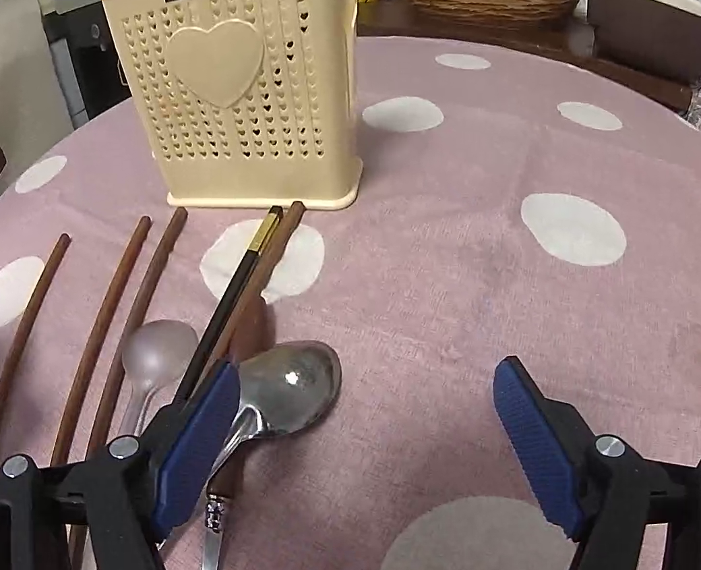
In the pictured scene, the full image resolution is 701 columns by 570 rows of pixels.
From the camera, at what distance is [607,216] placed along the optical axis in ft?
0.744

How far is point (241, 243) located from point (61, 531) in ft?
0.618

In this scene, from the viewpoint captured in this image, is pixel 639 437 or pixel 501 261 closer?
pixel 639 437

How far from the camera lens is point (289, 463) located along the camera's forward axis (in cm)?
14.4

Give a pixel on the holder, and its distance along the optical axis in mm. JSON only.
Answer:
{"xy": [238, 81], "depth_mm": 192}

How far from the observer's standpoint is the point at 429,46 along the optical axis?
502mm

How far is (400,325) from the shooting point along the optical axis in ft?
0.605

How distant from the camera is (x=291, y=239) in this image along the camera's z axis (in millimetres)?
230

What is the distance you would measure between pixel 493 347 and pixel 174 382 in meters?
0.141

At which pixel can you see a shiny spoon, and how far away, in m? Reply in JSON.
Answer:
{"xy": [292, 385], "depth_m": 0.151}

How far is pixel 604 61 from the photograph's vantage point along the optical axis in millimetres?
479

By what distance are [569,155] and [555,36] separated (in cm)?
48.6

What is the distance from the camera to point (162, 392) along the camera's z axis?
166mm

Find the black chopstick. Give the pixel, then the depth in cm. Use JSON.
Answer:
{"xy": [231, 304], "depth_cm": 19.6}

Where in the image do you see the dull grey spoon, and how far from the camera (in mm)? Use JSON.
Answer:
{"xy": [157, 351], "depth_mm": 181}

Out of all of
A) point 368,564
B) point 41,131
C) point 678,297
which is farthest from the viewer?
point 41,131

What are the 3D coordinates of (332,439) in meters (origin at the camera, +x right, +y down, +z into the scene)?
(-0.007, 0.058, 0.150)

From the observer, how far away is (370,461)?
0.468ft

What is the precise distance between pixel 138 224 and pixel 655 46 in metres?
0.680

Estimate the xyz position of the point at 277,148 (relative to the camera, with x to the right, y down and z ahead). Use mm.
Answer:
(-42, -77, 223)
